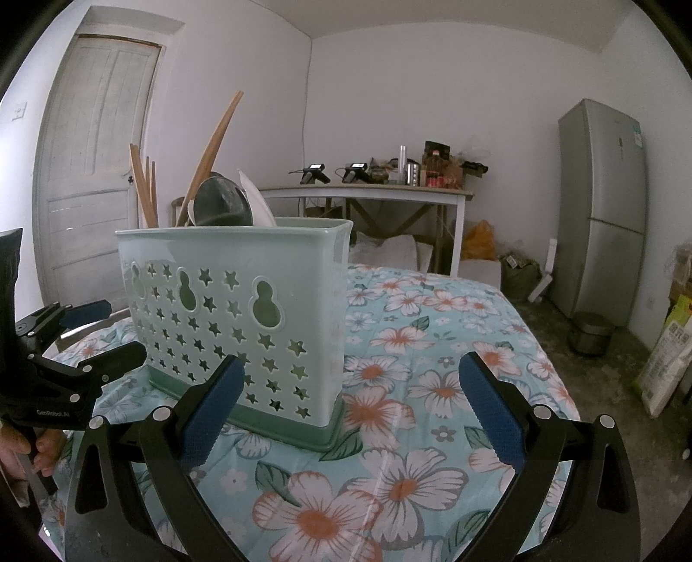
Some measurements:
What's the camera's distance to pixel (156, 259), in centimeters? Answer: 14 centimetres
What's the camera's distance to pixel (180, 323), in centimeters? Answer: 15 centimetres
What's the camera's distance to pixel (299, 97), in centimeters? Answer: 235 centimetres
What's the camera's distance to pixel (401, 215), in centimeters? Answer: 212 centimetres
